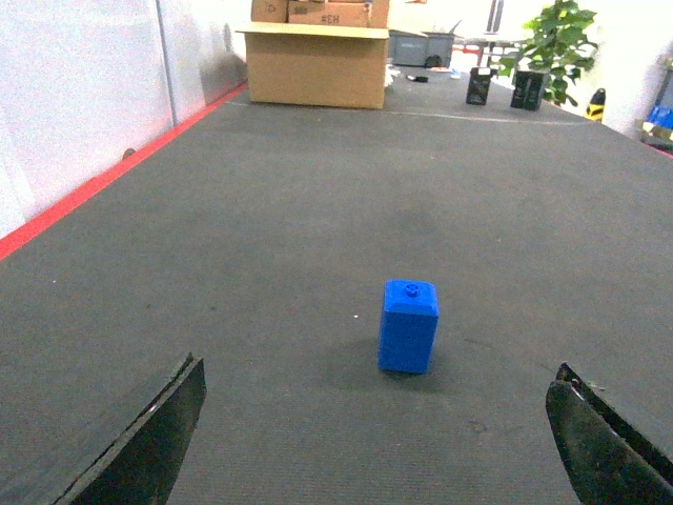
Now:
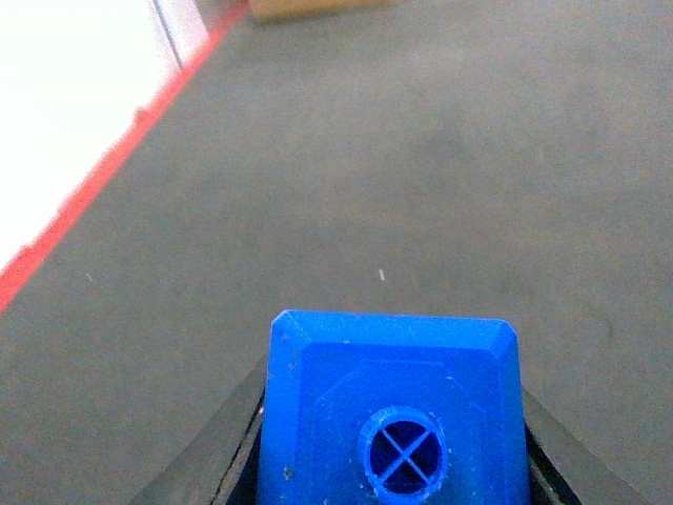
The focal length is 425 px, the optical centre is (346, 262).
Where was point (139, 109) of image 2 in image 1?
[128, 149]
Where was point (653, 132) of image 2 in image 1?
[589, 238]
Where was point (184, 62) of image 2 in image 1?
[179, 120]
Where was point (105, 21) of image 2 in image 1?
[119, 67]
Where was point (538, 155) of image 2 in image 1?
[497, 240]
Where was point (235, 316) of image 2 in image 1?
[207, 334]
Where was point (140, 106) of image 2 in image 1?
[129, 146]
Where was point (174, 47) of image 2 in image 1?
[173, 106]
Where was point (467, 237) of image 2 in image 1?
hidden
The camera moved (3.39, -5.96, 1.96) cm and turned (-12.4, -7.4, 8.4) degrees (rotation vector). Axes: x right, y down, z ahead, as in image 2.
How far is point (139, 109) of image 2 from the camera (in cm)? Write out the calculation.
Match in image 1: (128, 149)
Lens distortion: small
Corrected for the turn = (128, 149) rotated by (12.4, 7.4, -8.4) degrees = (159, 84)
Parallax in y = 84 - 109 = -25 px
Pixels from centre = 84 - 262 = -178 px
Depth = (focal length × move down - pixels from centre × move ahead) / parallax = (425 × (-5.96) - (-178) × 1.96) / (-25) = (-2533 - (-348.88)) / (-25) = -2184.12 / (-25) = 87.4 cm
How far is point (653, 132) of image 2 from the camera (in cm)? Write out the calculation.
Match in image 1: (589, 238)
Lens distortion: small
Corrected for the turn = (589, 238) rotated by (12.4, 7.4, -8.4) degrees = (668, 91)
Parallax in y = 91 - 132 = -41 px
Pixels from centre = 91 - 262 = -171 px
Depth = (focal length × move down - pixels from centre × move ahead) / parallax = (425 × (-5.96) - (-171) × 1.96) / (-41) = (-2533 - (-335.16)) / (-41) = -2197.84 / (-41) = 53.6 cm
